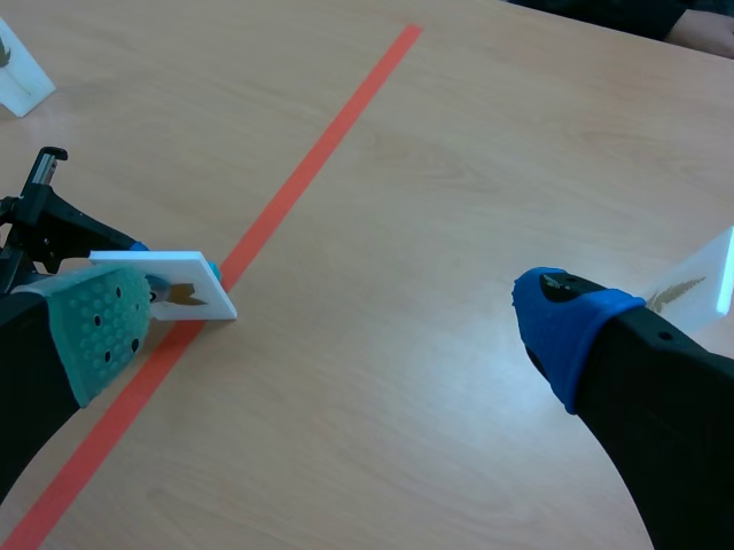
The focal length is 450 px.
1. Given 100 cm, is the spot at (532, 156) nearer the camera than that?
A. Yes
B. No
A.
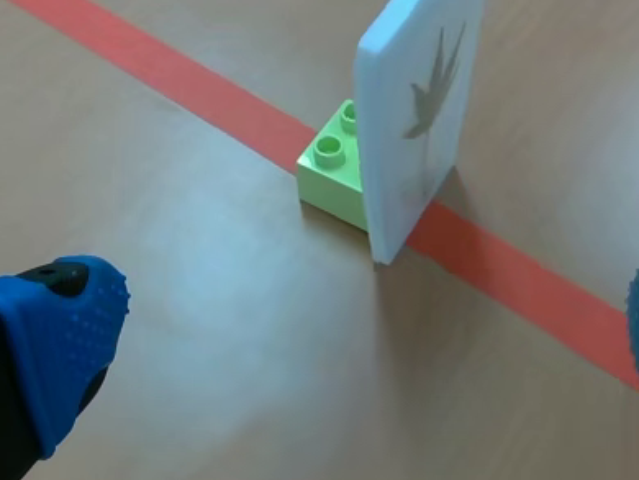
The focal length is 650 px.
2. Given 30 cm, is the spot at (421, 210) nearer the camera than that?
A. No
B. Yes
B.
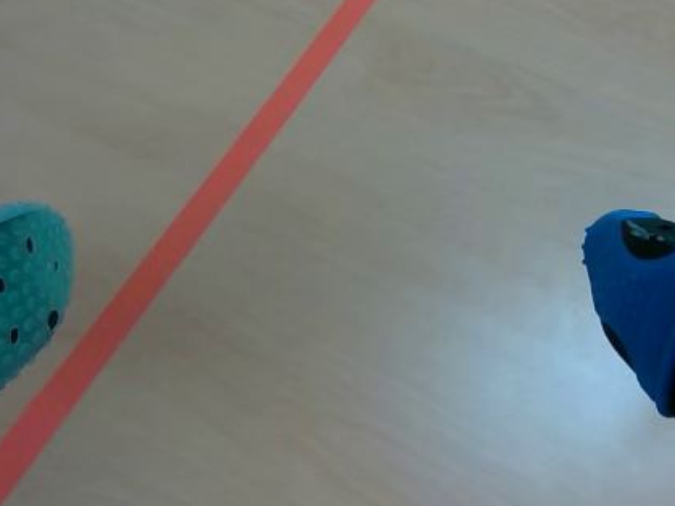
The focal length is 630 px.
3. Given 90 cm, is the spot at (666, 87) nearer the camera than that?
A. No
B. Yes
B.
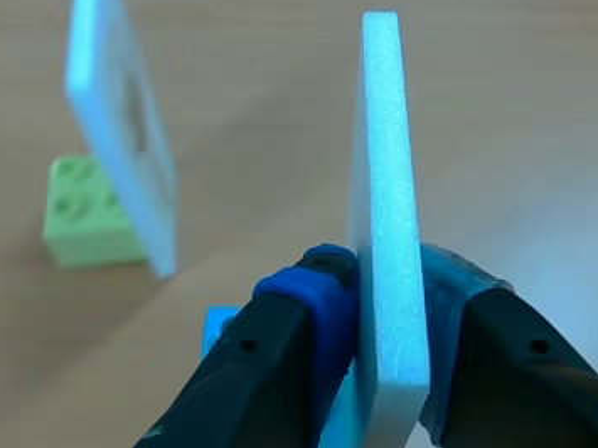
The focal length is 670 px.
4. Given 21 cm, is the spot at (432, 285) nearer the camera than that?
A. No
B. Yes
B.
